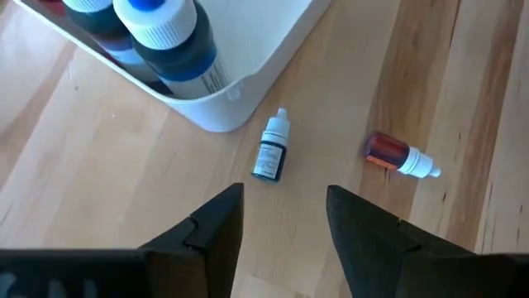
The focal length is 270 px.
Is the claim 'the white cap near column 159, row 21 is nearer the camera than the bottle near column 390, row 153' true?
Answer:
yes
A list sorted from nearest to farthest from the camera puts the bottle near column 390, row 153 before the white cap near column 159, row 21. Is that order correct or wrong?
Answer:
wrong
To get the bottle near column 390, row 153 more centred, should the arm rotate the camera a bit left?
Answer:
no
To measure how far the bottle near column 390, row 153 is from the gripper, holding the tape's zero end at the gripper, which way would the tape run as seen from the camera, right or left?
Answer:
right
If your eyes travel up the frame, which of the bottle near column 390, row 153 or the white cap near column 159, row 21 is the final one they meet?
Answer:
the white cap
